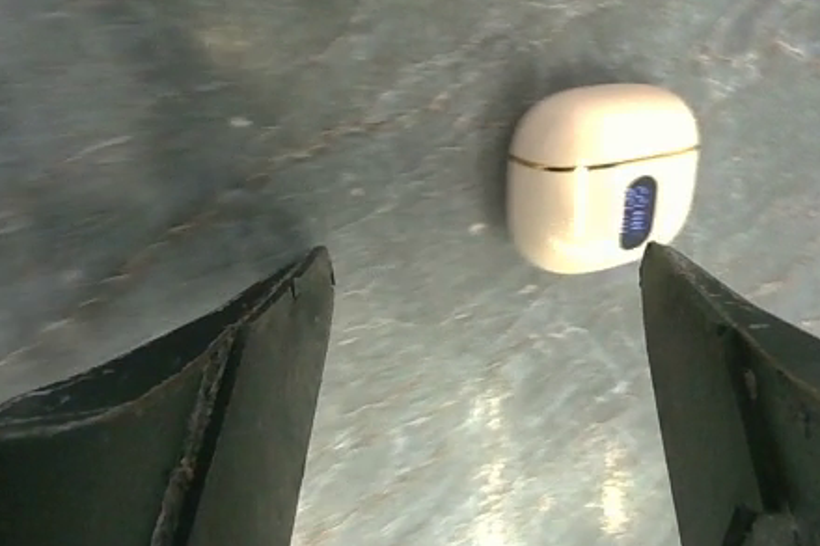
left/right shift for the cream charging case located at (602,155)	right by 1.0 in
fingertip approach distance the cream charging case located at (602,155)	1.0 in
